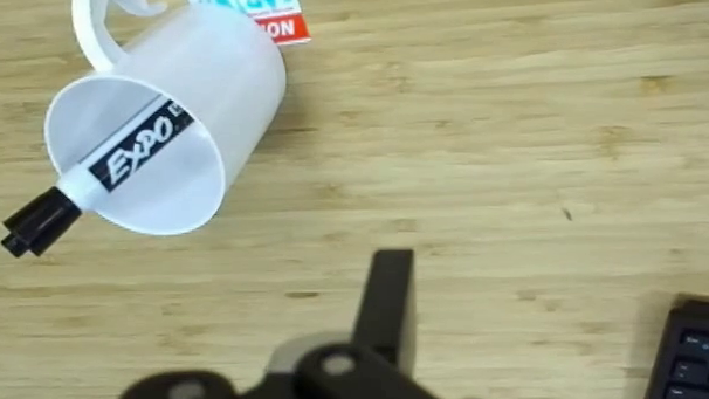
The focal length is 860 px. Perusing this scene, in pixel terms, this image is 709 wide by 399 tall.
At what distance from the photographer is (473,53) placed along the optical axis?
369mm

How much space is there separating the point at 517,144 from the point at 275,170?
0.125 meters

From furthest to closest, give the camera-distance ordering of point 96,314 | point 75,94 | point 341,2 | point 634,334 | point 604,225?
point 96,314 > point 634,334 > point 604,225 > point 341,2 > point 75,94

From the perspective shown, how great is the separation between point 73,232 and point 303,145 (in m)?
0.160

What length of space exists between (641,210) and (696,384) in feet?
0.332

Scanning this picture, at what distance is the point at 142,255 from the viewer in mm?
507

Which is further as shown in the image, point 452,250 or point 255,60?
point 452,250

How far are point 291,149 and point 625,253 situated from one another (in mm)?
172

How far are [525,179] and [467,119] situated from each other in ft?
0.137

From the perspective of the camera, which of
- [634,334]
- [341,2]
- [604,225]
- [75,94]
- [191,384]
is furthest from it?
[634,334]

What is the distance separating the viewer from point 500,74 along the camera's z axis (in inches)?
14.63

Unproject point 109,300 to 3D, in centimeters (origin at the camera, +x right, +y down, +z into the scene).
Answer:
(-14.2, 5.9, 53.9)

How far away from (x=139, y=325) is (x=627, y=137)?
0.320 m

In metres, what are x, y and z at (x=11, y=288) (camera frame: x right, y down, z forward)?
(-0.201, 0.053, 0.553)

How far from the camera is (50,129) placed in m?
0.358

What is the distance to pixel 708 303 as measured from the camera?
41.0cm

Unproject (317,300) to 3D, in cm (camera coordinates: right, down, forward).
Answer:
(-1.9, 5.6, 49.3)

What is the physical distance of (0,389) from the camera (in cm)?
62.1

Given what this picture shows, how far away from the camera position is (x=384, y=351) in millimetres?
126

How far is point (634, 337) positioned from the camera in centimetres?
44.3

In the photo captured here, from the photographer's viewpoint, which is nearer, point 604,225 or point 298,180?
point 604,225

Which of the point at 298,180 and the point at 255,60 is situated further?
the point at 298,180

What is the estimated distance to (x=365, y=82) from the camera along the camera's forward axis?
394 mm
